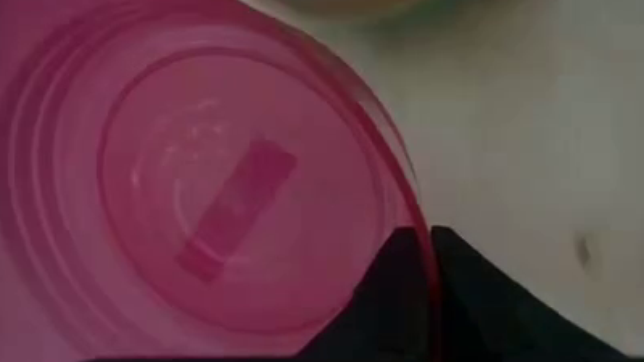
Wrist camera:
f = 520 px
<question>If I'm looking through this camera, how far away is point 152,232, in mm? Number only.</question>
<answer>153</answer>
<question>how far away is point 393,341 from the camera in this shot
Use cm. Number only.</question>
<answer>6.2</answer>
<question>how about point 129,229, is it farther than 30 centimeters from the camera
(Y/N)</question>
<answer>N.</answer>
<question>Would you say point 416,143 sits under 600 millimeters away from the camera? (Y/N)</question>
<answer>Y.</answer>
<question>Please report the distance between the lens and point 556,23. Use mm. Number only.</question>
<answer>261</answer>
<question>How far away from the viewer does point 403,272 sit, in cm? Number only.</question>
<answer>8.3</answer>
